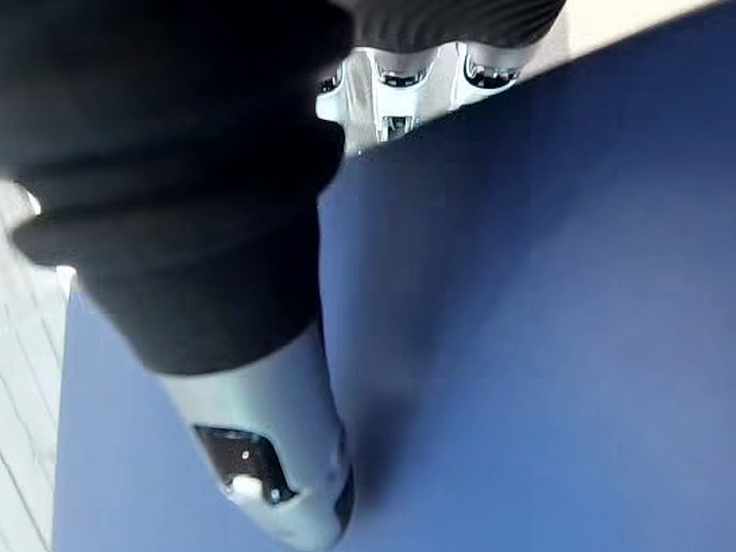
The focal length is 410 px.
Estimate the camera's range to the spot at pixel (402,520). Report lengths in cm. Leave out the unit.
10.6
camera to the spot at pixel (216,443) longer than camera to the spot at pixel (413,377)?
no
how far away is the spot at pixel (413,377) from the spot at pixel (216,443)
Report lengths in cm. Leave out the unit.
6.4
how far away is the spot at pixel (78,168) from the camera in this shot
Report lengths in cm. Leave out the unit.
6.9
